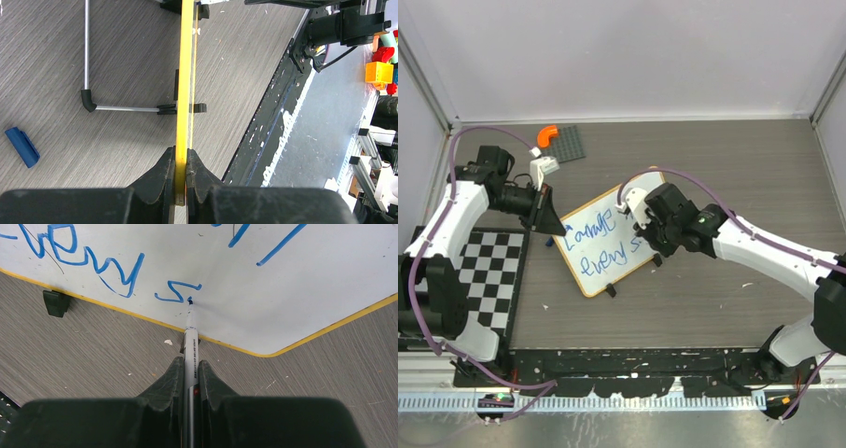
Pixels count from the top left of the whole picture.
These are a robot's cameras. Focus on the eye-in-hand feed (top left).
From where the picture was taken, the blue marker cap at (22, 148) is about 0.218 m away.
